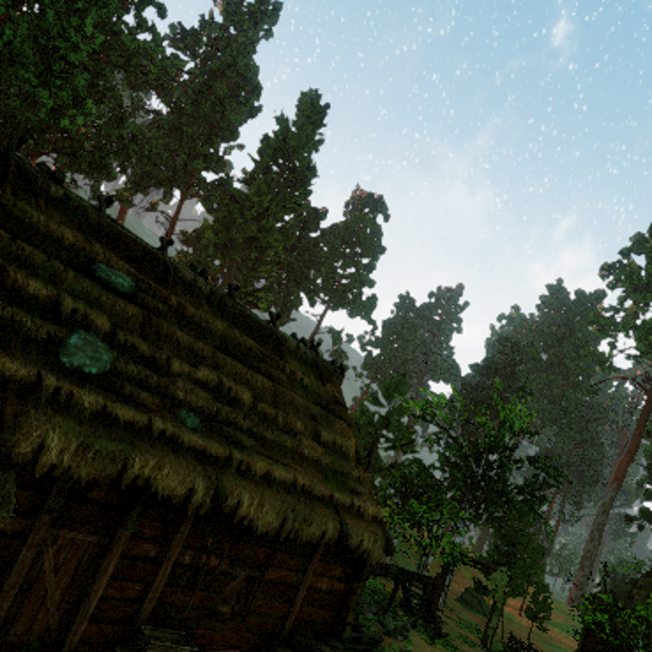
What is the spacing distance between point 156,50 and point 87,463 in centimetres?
5026

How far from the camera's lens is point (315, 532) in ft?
42.2

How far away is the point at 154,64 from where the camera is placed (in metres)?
52.0

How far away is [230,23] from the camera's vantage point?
57.8 metres

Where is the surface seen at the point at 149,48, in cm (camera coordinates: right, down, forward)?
(-1486, -2347, 5049)

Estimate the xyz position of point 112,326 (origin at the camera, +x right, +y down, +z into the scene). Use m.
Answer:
(-4.09, 0.04, 11.24)

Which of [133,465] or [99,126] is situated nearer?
[133,465]

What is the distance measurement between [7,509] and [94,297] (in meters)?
4.09

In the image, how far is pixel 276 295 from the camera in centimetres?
6032

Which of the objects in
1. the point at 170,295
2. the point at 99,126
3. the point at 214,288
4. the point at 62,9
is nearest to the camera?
the point at 170,295

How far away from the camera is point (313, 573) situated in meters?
13.6

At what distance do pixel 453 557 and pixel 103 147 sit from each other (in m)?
32.9

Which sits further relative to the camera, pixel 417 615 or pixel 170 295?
pixel 417 615

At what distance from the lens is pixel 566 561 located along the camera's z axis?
2798 inches

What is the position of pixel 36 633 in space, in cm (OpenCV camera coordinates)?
(-465, 500, 927)

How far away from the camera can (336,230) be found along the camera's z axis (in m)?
63.2

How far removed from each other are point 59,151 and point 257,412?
32.8m

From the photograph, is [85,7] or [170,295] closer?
[170,295]

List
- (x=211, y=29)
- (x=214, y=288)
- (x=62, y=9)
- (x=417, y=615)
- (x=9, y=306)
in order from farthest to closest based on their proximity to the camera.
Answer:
1. (x=211, y=29)
2. (x=62, y=9)
3. (x=417, y=615)
4. (x=214, y=288)
5. (x=9, y=306)

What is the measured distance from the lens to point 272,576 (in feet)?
41.4

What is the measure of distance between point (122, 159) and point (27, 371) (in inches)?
1575

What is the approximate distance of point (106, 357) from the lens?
33.5 ft

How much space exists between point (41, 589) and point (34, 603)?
229 millimetres
